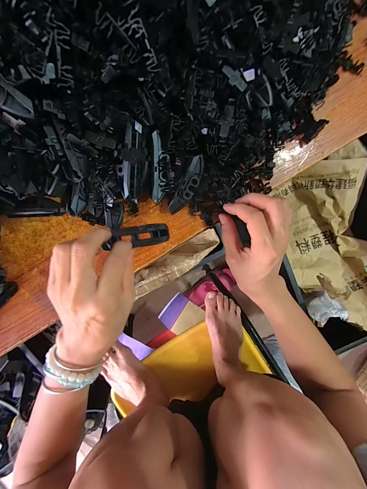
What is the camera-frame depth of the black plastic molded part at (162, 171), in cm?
22.3
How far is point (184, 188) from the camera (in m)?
0.23
